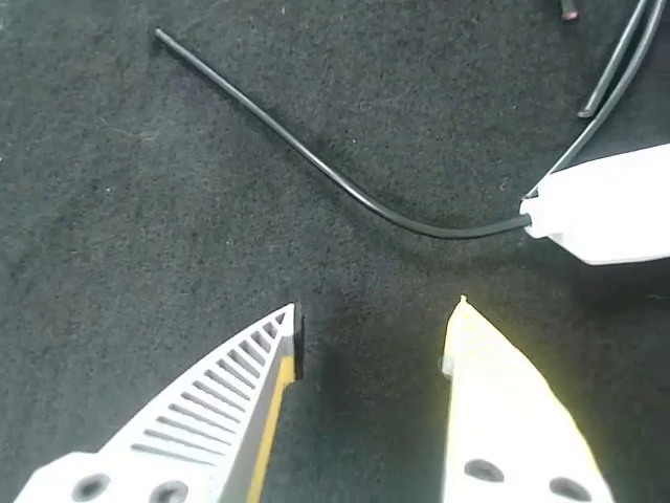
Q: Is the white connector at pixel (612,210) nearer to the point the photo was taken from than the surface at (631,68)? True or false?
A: true
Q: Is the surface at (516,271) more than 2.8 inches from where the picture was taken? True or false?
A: true
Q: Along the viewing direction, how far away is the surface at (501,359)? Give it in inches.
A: 4.0 inches
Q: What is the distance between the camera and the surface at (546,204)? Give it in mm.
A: 124 millimeters
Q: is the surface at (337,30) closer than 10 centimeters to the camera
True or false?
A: false
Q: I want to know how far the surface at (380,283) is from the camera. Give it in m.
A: 0.139 meters
